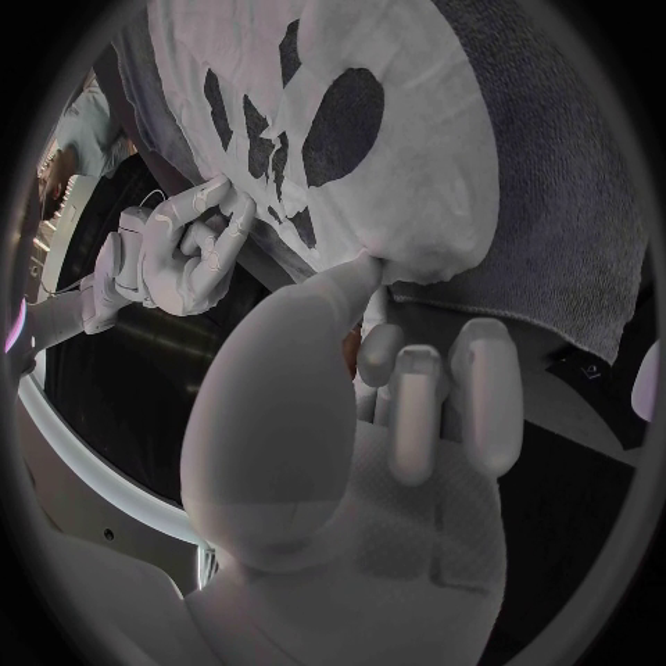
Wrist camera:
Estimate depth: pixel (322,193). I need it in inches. 3.8 in.
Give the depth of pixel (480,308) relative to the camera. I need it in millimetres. 88 mm.
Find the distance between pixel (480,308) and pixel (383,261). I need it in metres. 0.064 m.
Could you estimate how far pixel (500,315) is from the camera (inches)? 3.1 in.
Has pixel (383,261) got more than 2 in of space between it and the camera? Yes.
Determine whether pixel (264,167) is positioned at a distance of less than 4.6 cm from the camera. No.
